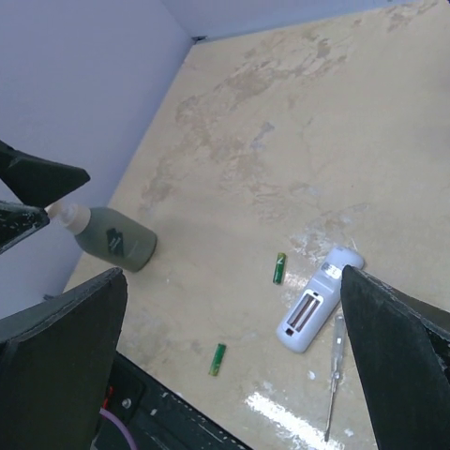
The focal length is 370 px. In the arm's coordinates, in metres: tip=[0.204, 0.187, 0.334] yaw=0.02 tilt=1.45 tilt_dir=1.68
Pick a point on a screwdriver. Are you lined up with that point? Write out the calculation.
Screwdriver: pixel (338, 355)
Where the gripper would land if it went straight down: (406, 382)
Gap right in the picture: about -0.067 m
Gap up in the picture: about 0.035 m
Picture right, in the arm's axes = (cos(yaw), sin(yaw)) = (cos(0.02), sin(0.02)) = (1.000, 0.020)
Picture up, in the arm's axes = (-sin(yaw), cos(yaw)) = (-0.020, 1.000)
Move = gap right * picture right + gap up * picture up = -0.067 * (1.000, 0.020) + 0.035 * (-0.020, 1.000) = (-0.068, 0.034) m
New position = tip + move = (0.204, 0.187) + (-0.068, 0.034) = (0.136, 0.221) m
Distance to move = sqrt((-0.068)^2 + 0.034^2) = 0.076 m
Lined up (within 0.02 m)? 0.076 >= 0.02, so no
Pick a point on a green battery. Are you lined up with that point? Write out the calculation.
Green battery: pixel (220, 351)
Where the gripper would land if it went straight down: (406, 382)
Gap right in the picture: about -0.230 m
Gap up in the picture: about 0.061 m
Picture right, in the arm's axes = (cos(yaw), sin(yaw)) = (cos(0.02), sin(0.02)) = (1.000, 0.020)
Picture up, in the arm's axes = (-sin(yaw), cos(yaw)) = (-0.020, 1.000)
Move = gap right * picture right + gap up * picture up = -0.230 * (1.000, 0.020) + 0.061 * (-0.020, 1.000) = (-0.231, 0.056) m
New position = tip + move = (0.204, 0.187) + (-0.231, 0.056) = (-0.027, 0.243) m
Distance to move = sqrt((-0.231)^2 + 0.056^2) = 0.238 m
Lined up (within 0.02 m)? 0.238 >= 0.02, so no
